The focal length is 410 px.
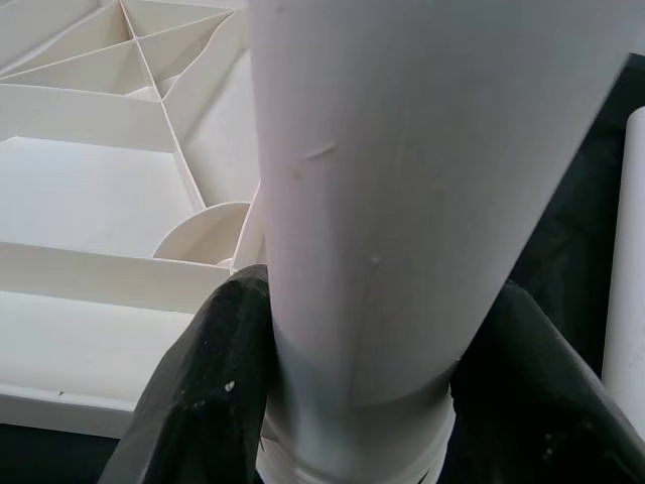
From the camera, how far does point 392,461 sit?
0.07 m

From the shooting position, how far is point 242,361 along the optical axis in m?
0.06

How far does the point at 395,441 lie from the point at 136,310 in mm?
125

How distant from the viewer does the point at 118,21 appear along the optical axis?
29.4 cm

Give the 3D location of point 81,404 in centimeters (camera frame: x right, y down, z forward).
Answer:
(-7.2, 5.0, 12.1)

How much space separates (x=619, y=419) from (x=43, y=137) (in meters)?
0.27

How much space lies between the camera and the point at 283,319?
0.203 feet

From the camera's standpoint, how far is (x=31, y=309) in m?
0.15

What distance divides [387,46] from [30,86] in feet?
0.78

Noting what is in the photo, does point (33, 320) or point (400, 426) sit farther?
point (33, 320)

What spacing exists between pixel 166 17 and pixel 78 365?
0.27m

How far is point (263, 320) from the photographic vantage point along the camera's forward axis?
0.07 m

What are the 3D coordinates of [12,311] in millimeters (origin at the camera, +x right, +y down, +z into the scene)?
(-115, 27, 150)

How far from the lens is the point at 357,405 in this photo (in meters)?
0.06

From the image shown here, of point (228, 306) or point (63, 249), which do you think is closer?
point (228, 306)

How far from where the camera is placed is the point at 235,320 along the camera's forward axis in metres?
0.07

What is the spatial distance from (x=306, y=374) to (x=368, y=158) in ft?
0.11

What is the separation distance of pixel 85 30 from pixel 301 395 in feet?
1.01

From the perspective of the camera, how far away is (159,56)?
26.6 centimetres

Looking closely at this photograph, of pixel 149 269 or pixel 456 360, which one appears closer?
pixel 456 360

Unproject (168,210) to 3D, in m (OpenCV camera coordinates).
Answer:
(-0.070, -0.013, 0.185)
